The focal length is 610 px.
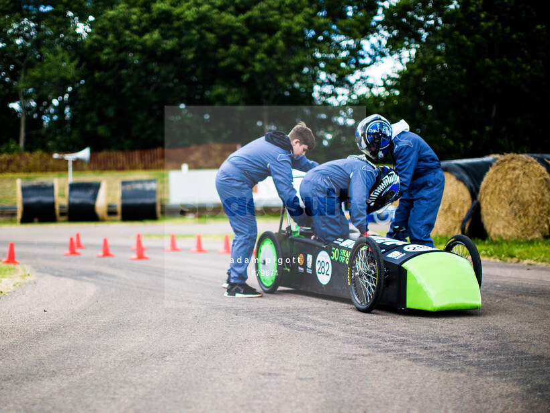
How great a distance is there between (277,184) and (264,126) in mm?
34532

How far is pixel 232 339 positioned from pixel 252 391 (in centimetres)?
143

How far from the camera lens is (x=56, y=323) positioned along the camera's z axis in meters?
6.11

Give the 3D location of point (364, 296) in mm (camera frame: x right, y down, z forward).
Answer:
(904, 908, 6183)

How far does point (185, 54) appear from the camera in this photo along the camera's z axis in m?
42.7

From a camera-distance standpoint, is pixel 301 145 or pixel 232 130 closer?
pixel 301 145

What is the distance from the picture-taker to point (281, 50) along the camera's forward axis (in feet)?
133

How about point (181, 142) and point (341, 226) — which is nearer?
point (341, 226)

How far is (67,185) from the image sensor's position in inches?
1083

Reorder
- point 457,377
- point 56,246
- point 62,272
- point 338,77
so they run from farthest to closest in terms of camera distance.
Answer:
point 338,77, point 56,246, point 62,272, point 457,377

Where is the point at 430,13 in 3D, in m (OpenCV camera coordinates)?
(8.79, -10.86, 34.52)

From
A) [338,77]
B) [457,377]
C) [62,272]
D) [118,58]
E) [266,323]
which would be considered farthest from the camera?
[118,58]

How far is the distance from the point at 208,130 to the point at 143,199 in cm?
1918

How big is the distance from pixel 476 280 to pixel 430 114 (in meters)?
27.4

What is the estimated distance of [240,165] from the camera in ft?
24.1

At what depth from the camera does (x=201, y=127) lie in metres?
42.8

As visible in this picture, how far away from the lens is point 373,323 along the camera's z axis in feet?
18.7

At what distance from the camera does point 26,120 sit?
4943cm

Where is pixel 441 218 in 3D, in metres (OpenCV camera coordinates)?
(3.67, 0.26, 13.49)

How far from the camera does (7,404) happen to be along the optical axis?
3555mm

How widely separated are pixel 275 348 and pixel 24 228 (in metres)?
20.1

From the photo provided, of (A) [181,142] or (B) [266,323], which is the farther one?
(A) [181,142]

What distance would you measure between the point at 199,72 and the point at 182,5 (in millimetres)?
4887
